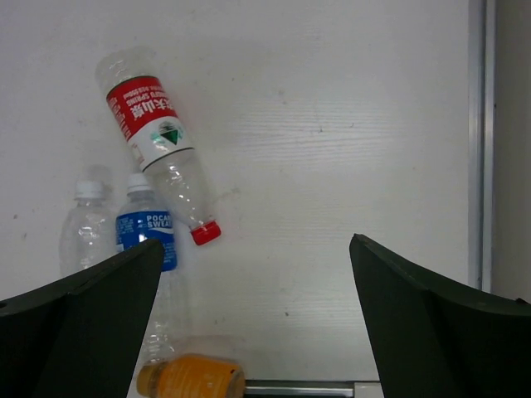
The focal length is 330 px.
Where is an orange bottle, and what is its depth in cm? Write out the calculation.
Position in the image: (191, 377)
Endpoints: (138, 376), (244, 376)
Span in pixels = 244 - 138 = 106 px
Actual span ≈ 12.4 cm
Depth = focal length * actual span / span in pixels = 330 * 12.4 / 106 = 38.6 cm
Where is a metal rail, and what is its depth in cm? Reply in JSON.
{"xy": [479, 140], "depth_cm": 40.4}
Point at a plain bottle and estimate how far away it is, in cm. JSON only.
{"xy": [81, 240], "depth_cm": 40.6}
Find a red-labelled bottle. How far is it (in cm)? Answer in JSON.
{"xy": [155, 140], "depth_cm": 34.1}
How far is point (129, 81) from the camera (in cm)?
34.2
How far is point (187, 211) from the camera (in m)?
0.367
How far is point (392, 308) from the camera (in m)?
0.099
